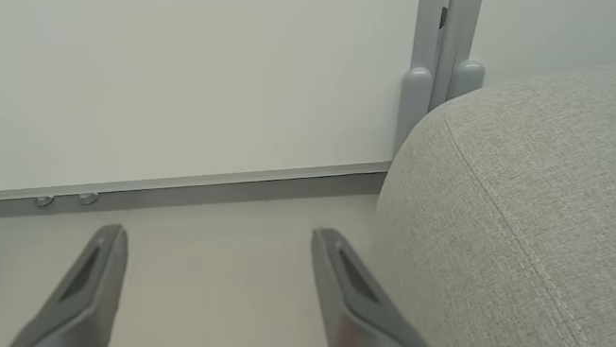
Operator: what is distance of the spot at pixel (294,206) to the camera
No need to be exact. Say it as you would aloud.
Robot: thirty-two inches
Operator: How much distance separates the camera from the spot at pixel (346,56)? No need to be exact. Say it as you would aloud.
Robot: twenty-seven inches
Operator: Give me the range from the camera to the spot at pixel (38,156). No need to be exact. Say it as you would aloud.
Robot: twenty-eight inches
